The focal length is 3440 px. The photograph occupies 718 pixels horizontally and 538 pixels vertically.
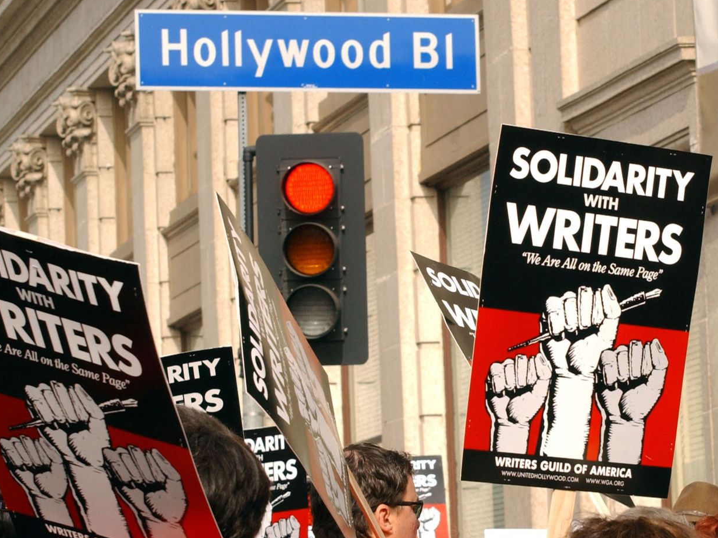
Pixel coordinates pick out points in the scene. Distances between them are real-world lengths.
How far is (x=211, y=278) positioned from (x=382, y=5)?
35.0 feet

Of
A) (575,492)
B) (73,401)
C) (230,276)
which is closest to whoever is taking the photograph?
(73,401)

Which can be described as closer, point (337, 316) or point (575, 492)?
point (575, 492)

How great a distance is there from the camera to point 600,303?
1070 centimetres

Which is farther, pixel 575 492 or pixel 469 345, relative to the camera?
pixel 469 345

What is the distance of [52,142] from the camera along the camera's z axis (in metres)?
63.5

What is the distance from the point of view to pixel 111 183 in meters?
57.8

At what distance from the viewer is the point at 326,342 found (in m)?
17.0

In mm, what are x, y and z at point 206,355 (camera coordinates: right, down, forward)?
(-738, 417, 16610)

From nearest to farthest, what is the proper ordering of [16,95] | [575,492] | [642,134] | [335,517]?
[335,517] < [575,492] < [642,134] < [16,95]

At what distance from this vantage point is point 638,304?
1081 cm

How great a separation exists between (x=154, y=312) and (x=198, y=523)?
45.9 metres

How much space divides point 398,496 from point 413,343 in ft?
81.3

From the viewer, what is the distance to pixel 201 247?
4770 centimetres

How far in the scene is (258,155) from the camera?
56.9 feet

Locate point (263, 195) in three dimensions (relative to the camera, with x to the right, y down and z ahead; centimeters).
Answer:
(-47, -37, 1709)

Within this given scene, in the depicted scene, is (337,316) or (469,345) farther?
(337,316)

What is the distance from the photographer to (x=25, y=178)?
64045 millimetres

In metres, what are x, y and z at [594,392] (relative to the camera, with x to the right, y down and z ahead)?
(0.73, 0.38, 10.62)

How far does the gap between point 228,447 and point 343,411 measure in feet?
110

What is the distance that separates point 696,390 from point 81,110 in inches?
1332

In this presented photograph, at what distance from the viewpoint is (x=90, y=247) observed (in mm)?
57064

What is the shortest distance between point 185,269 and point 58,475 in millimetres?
43104
